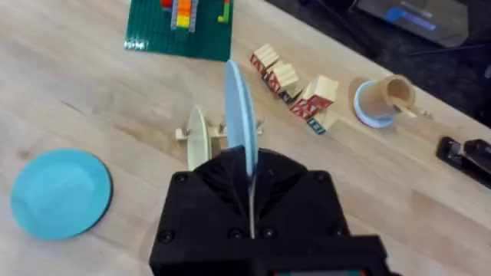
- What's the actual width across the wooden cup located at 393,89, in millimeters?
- 55mm
